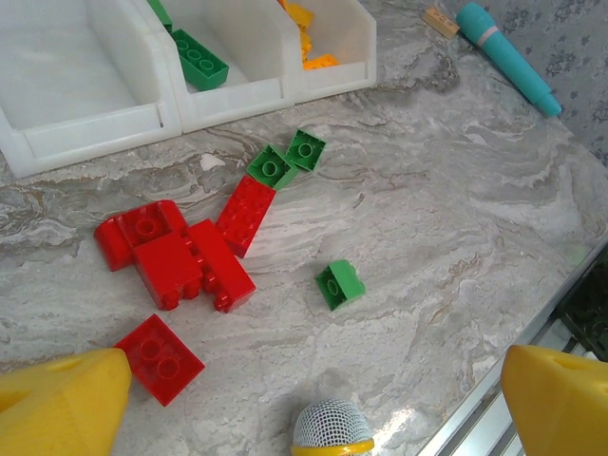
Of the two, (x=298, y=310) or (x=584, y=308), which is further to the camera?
(x=584, y=308)

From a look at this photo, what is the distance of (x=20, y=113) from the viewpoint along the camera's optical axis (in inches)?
11.59

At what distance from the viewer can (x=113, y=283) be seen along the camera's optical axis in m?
0.26

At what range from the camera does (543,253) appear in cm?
43.8

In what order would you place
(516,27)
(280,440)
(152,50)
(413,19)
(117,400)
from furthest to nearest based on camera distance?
1. (516,27)
2. (413,19)
3. (152,50)
4. (280,440)
5. (117,400)

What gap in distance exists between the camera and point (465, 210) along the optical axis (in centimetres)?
42.6

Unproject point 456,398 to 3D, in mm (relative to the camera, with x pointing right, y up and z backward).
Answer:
(124, -142, -309)

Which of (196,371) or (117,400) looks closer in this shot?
(117,400)

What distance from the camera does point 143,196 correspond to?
0.984ft

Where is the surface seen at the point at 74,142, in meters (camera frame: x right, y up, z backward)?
(-0.166, 0.062, -0.262)

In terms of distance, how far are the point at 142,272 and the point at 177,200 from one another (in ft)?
0.26

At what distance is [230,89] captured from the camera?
327 millimetres

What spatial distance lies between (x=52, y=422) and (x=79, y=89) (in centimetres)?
33.8

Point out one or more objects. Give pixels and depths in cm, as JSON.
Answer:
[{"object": "lone green brick", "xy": [338, 282], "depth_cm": 28.9}, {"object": "red brick", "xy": [159, 358], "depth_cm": 22.9}]

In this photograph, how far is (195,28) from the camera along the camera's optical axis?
1.355ft

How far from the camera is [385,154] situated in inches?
16.71

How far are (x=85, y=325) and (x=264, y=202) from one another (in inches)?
6.13

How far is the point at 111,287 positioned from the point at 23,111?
0.17m
